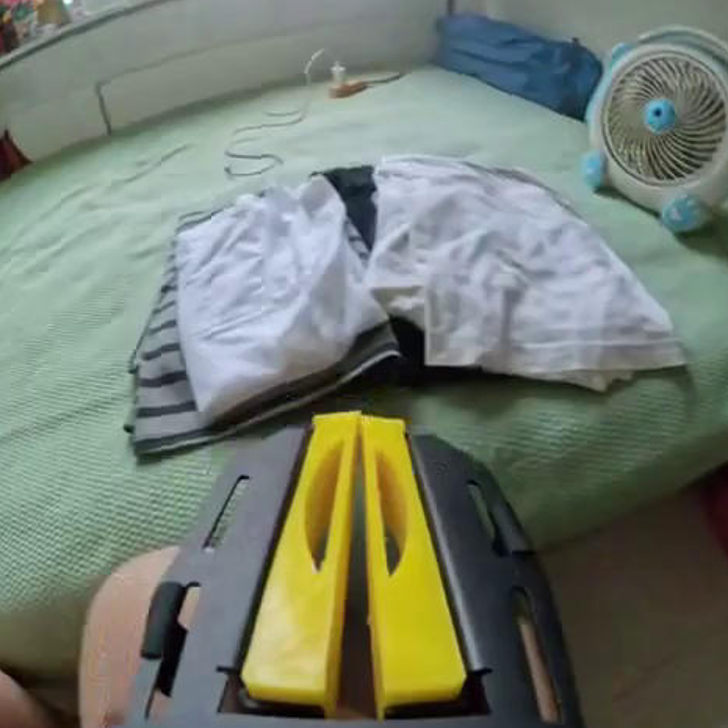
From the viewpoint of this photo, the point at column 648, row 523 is 0.704 meters away.
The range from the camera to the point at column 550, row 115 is 0.882 meters.
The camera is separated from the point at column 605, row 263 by 0.414 meters.
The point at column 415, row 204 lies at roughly 0.428 meters from the camera.
